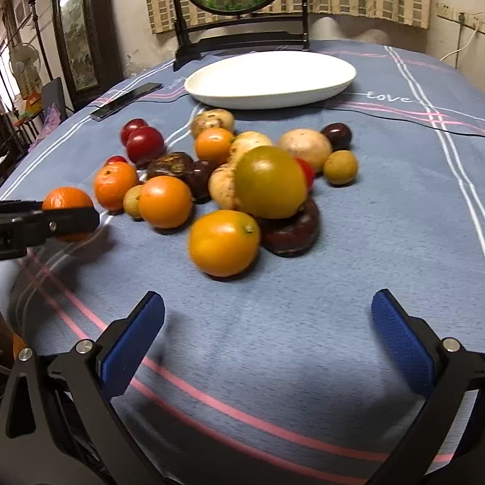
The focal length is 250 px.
To land on the speckled yellow fruit at pixel (340,167), should the white oval plate at pixel (268,79) move up or down on screen?
A) up
B) down
B
camera frame: the location of the black phone at pixel (116,104) relative to the speckled yellow fruit at pixel (340,167), as left/right, up/down, forward/back distances?
A) right: 35.5 cm, down: 19.2 cm and forward: 21.7 cm
B) right: 35.5 cm, up: 19.2 cm and forward: 21.7 cm
C) left: 35.5 cm, up: 19.2 cm and forward: 21.7 cm
D) left: 35.5 cm, down: 19.2 cm and forward: 21.7 cm
C
Which direction, right or left, gets the white oval plate at pixel (268,79) over to the black phone?
A) left
B) right
A
